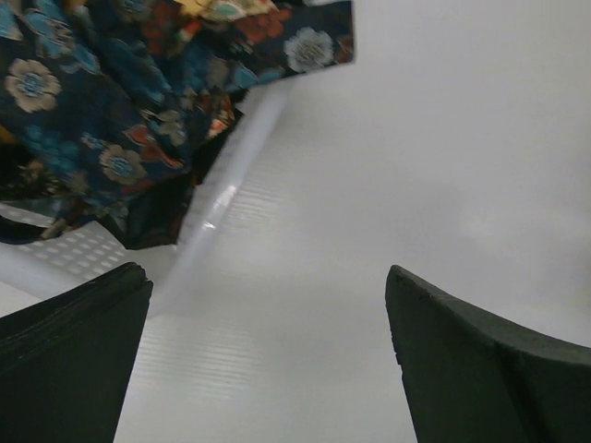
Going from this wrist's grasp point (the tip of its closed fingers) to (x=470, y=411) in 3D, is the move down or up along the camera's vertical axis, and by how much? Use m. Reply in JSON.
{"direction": "down", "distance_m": 0.020}

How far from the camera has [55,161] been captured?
212 mm

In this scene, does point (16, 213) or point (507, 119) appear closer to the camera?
point (16, 213)

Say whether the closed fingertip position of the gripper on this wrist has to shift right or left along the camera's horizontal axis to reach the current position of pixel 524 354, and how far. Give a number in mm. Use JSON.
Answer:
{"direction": "right", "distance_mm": 50}

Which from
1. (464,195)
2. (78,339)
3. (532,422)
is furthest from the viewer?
(464,195)

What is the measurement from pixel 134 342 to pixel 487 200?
370 millimetres

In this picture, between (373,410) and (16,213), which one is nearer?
(16,213)

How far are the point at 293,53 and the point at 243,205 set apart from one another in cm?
15.6

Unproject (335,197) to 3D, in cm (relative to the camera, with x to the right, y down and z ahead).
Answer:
(3.6, -2.2, 36.8)

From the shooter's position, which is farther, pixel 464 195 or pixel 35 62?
pixel 464 195

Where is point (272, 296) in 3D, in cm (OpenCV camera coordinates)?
(-2.0, 6.6, 35.1)

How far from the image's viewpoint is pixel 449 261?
0.392m

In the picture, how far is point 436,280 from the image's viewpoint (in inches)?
15.26

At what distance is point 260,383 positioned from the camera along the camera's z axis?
34.6 centimetres

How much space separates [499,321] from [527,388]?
0.031 meters

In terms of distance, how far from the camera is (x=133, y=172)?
0.217m

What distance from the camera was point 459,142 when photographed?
1.309 ft

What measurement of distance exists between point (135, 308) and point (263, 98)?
166 millimetres

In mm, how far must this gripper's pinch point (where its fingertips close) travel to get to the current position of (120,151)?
119

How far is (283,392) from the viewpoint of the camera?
1.147 feet

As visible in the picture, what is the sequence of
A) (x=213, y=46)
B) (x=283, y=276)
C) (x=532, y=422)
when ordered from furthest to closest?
(x=283, y=276), (x=213, y=46), (x=532, y=422)

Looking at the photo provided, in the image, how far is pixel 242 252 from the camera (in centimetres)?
34.6

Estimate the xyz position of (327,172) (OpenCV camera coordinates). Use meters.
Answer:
(0.028, -0.045, 0.367)

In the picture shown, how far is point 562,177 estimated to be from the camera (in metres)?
0.425

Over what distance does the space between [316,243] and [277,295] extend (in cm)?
5.8

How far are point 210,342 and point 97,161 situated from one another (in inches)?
7.36

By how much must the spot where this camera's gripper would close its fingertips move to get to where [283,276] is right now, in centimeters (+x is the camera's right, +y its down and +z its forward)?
(0.1, 3.0, 20.5)
